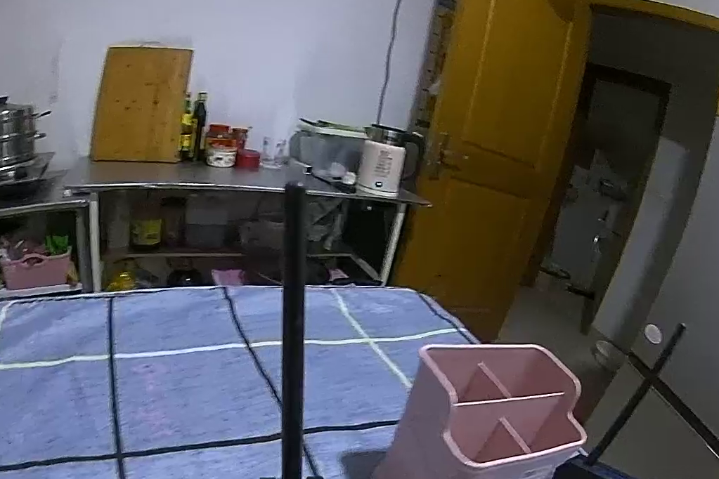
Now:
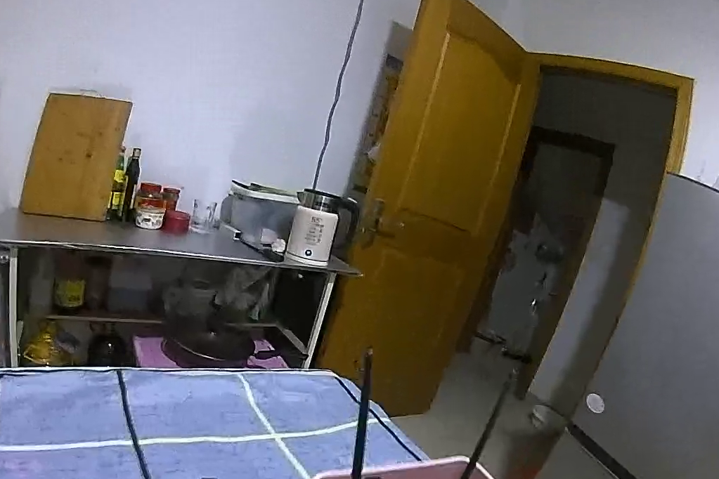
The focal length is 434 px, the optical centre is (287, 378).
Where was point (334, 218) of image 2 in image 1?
[402, 151]
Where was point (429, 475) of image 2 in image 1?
[510, 356]
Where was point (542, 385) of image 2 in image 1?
[605, 320]
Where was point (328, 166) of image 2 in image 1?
[390, 102]
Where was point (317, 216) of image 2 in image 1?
[385, 150]
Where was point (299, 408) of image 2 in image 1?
[388, 317]
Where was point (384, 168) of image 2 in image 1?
[445, 104]
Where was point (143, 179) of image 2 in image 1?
[211, 121]
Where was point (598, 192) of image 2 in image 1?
[656, 130]
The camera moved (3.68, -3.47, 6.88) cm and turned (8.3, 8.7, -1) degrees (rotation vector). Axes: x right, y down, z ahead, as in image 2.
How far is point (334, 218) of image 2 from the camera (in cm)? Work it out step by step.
In image 1: (402, 151)
Lens distortion: too large to triangulate
Depth by eye ≈ 129.4 cm
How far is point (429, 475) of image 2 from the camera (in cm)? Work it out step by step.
In image 1: (510, 356)
Lens distortion: too large to triangulate
Depth by eye ≈ 29.7 cm
